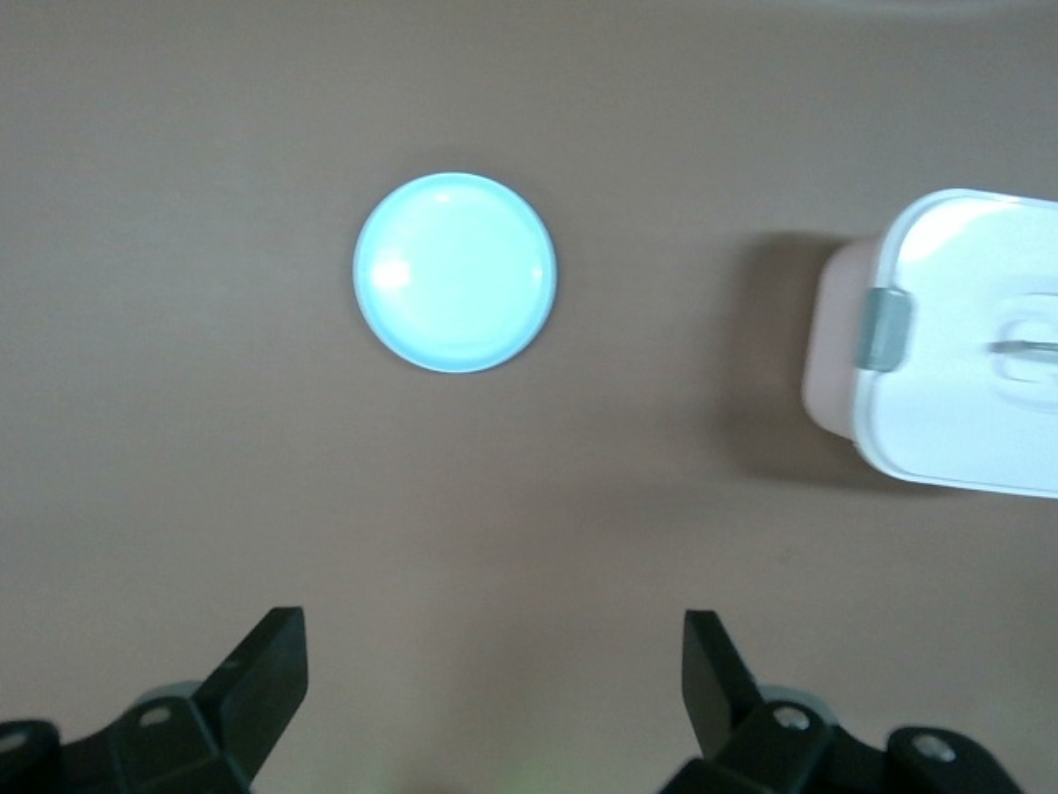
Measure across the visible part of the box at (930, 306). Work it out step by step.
True size ≈ 23.2 cm
Edge pixels: (930, 194), (930, 482)
Apparent size = 482 - 194 = 288 px
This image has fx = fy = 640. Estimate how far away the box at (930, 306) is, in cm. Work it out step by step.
Depth = focal length * true size / apparent size = 640 * 23.2 / 288 = 51.6 cm
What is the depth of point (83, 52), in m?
0.566
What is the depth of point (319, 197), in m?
0.599
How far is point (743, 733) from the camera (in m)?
0.105
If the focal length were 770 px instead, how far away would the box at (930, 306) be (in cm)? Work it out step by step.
Depth = focal length * true size / apparent size = 770 * 23.2 / 288 = 62.0 cm
